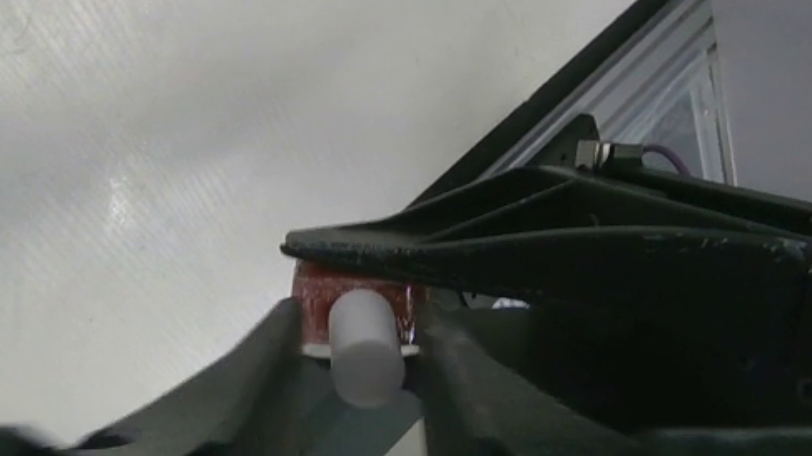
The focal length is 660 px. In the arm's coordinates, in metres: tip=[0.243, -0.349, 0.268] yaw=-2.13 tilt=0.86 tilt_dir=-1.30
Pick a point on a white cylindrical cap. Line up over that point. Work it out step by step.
White cylindrical cap: at (368, 368)
Spot straight below the gripper: (68, 155)
Offset right in the image: about -0.007 m (as if seen from straight overhead; perspective puts the point's pixel right of the landing spot)
Offset up in the image: about -0.008 m
Image right, in the arm's axes = (cos(yaw), sin(yaw)) = (cos(-2.13), sin(-2.13)) = (-0.531, -0.848)
Image up, in the arm's axes = (-sin(yaw), cos(yaw)) = (0.848, -0.531)
Move = offset right * image right + offset up * image up = -0.007 * (-0.531, -0.848) + (-0.008) * (0.848, -0.531) = (-0.003, 0.010) m
Goal = tip + move = (0.243, -0.349) + (-0.003, 0.010) = (0.240, -0.339) m
Length of the move = sqrt((-0.003)^2 + 0.010^2) = 0.010 m
Lined up to begin with (within 0.02 m)? 0.010 < 0.02, so yes
